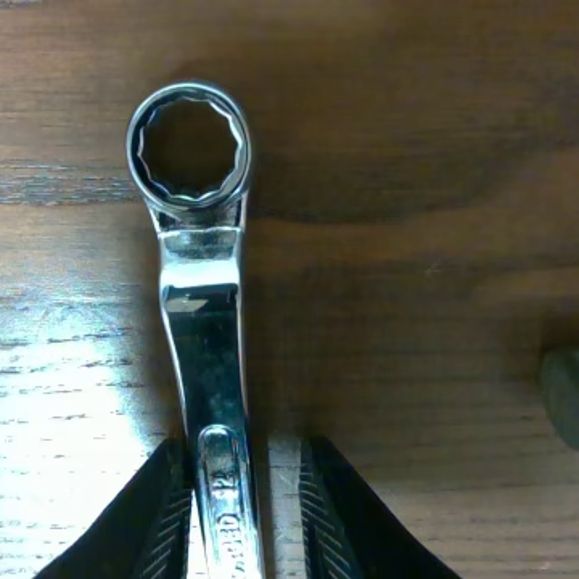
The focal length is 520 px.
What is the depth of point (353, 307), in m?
0.09
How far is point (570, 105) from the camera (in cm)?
7.9
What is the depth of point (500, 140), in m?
0.08
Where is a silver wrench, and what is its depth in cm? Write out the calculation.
Location: (195, 216)
Endpoints: (187, 82), (199, 518)
Size in the image = sqrt((199 - 187)^2 + (518 - 82)^2) = 436 px
Real size: about 7.1 cm
Depth = focal length * real size / size in the image = 520 * 7.1 / 436 = 8.5 cm
